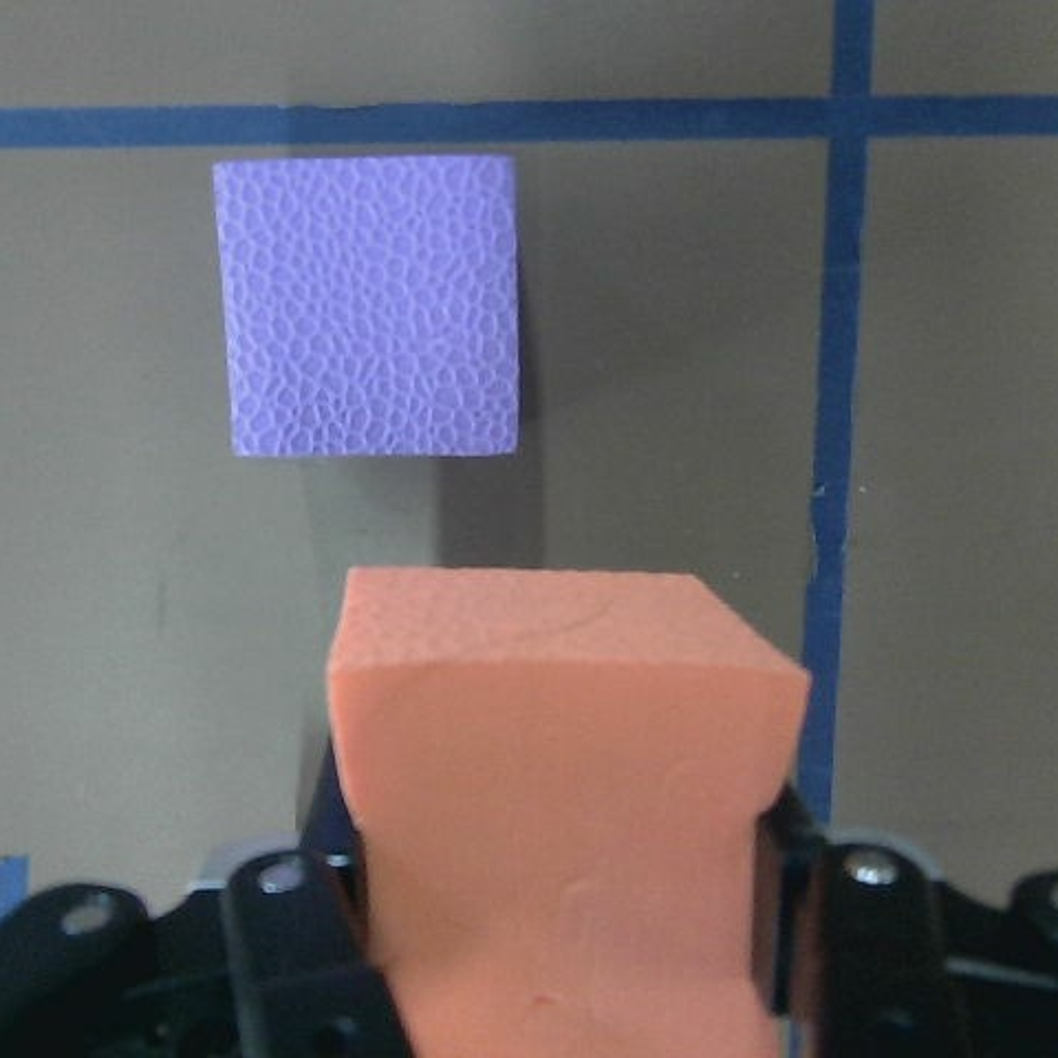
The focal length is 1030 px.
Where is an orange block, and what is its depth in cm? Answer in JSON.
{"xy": [565, 743], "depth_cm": 12.4}
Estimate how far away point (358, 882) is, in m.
0.122
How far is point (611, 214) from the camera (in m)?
0.264
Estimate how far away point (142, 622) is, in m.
0.286
